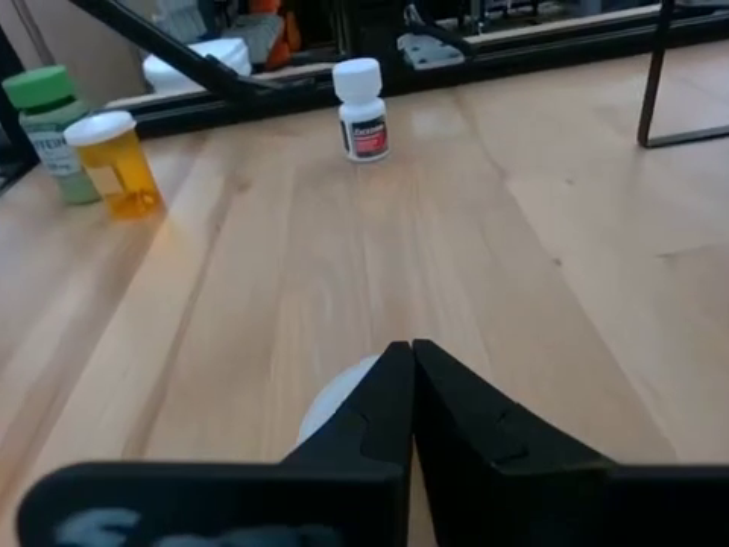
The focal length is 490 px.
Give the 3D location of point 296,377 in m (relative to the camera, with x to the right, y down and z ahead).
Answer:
(-0.027, 0.041, 0.193)

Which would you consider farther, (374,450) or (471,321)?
(471,321)

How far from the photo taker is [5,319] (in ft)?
0.843

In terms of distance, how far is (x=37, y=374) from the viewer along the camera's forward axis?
21.7 centimetres

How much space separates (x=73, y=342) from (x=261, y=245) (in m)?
0.105

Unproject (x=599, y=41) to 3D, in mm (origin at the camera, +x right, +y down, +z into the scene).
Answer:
(211, -208, 439)

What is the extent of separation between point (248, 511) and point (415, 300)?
0.617ft

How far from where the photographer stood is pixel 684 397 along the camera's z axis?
0.161m

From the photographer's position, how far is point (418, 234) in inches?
10.38

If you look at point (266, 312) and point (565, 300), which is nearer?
point (565, 300)

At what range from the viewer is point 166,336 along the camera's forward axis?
0.739 ft

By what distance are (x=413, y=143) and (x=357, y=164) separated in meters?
0.047

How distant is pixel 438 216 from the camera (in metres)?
0.275

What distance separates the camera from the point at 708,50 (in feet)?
1.395

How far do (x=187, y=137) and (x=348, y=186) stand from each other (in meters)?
0.211

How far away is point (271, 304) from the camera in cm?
23.4

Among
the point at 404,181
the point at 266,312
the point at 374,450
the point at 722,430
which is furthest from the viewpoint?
the point at 404,181

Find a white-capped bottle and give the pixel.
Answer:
(330,411)
